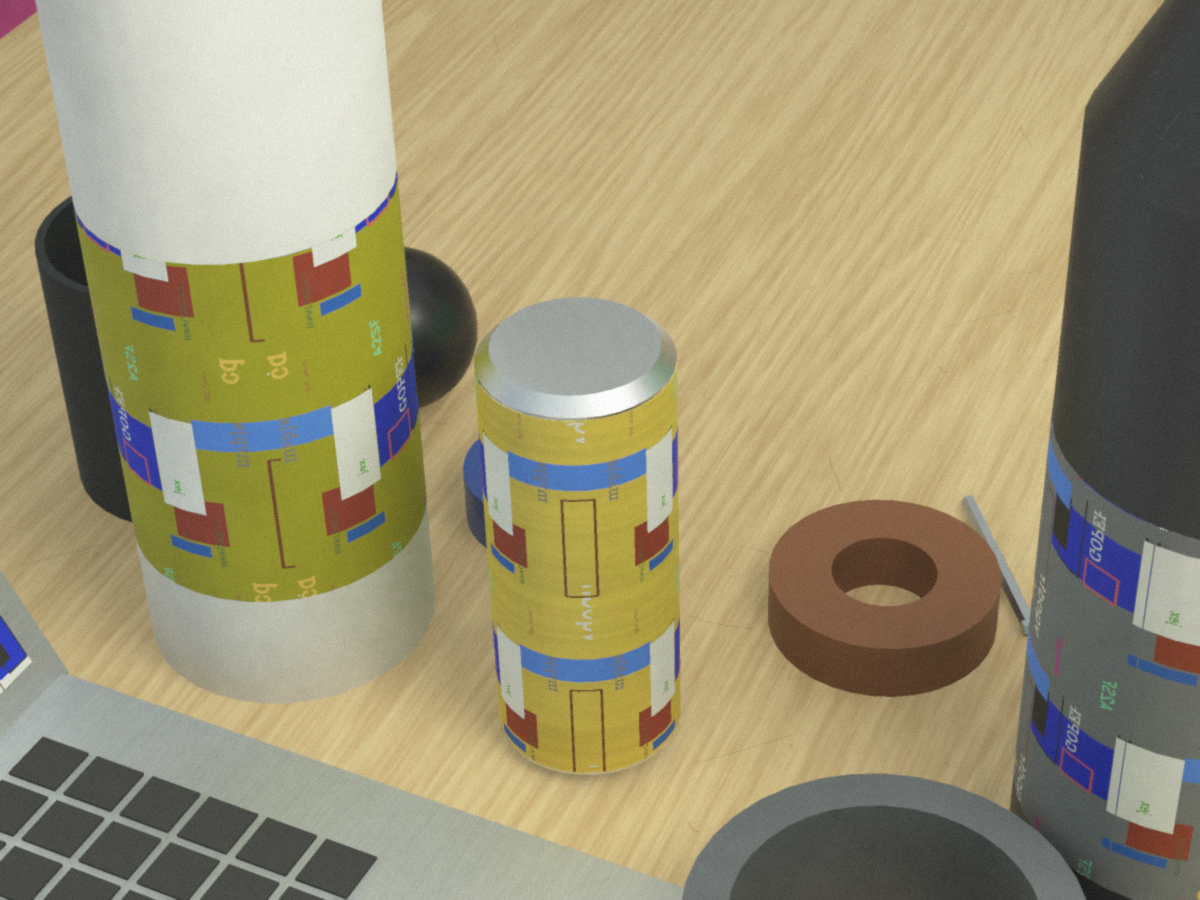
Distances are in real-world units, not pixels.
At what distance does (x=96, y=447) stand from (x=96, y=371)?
0.033 metres

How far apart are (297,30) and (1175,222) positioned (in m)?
0.226

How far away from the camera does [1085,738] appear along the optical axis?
573 millimetres

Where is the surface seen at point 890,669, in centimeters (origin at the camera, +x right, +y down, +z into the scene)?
(8.5, 6.4, 70.2)

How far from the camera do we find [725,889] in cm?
58.6

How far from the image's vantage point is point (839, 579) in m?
0.740

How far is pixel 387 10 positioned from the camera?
107.2 cm

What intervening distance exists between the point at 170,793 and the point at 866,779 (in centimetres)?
19.5

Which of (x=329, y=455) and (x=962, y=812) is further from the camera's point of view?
(x=329, y=455)

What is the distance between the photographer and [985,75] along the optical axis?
1009 millimetres

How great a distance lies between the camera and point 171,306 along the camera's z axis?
2.067 ft

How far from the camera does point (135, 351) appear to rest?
64.7 centimetres

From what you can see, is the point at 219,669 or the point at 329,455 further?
the point at 219,669

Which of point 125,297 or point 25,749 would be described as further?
point 25,749

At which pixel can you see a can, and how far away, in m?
[582, 531], 0.627 m

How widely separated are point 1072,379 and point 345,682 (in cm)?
27.0

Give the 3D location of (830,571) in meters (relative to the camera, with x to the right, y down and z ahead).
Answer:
(0.070, 0.037, 0.726)

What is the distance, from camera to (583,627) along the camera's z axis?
647 mm
